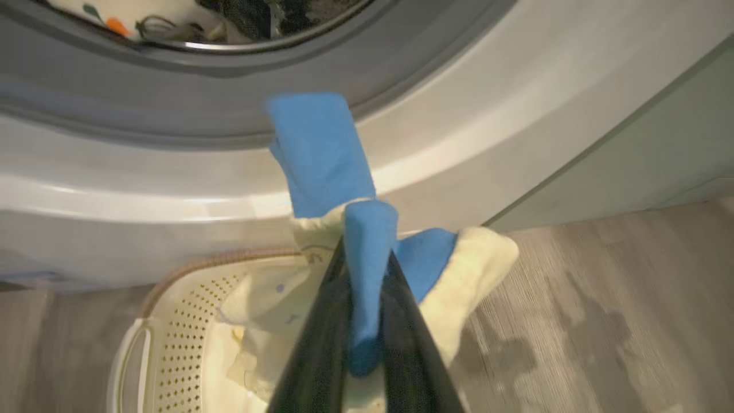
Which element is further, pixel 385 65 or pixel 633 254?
pixel 633 254

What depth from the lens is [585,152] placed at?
0.25m

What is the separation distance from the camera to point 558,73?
161 mm

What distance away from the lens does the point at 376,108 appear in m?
0.18

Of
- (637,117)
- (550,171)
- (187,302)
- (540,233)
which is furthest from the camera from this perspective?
(540,233)

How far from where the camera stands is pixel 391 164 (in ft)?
0.76

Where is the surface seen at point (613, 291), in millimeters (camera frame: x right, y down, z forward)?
(501, 183, 539)

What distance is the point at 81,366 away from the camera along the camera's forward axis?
1.197 ft

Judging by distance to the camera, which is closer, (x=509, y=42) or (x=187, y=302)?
(x=509, y=42)

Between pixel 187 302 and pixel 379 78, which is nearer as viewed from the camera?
pixel 379 78

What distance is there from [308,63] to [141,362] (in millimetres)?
332

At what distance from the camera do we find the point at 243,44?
19.7 centimetres

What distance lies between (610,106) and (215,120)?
261 millimetres

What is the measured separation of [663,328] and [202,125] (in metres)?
0.83

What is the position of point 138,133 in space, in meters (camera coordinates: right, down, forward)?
(-0.136, -0.040, 0.163)

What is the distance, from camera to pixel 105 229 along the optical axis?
0.22 meters

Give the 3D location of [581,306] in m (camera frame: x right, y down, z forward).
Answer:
(0.409, 0.200, 0.512)

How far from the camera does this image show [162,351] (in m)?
0.30

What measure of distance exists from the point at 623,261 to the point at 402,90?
70.2cm

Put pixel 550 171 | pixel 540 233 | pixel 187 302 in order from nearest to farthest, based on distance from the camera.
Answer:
pixel 550 171 < pixel 187 302 < pixel 540 233

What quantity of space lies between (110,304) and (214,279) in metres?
0.22

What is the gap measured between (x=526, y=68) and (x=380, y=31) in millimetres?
90

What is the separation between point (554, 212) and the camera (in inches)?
16.00
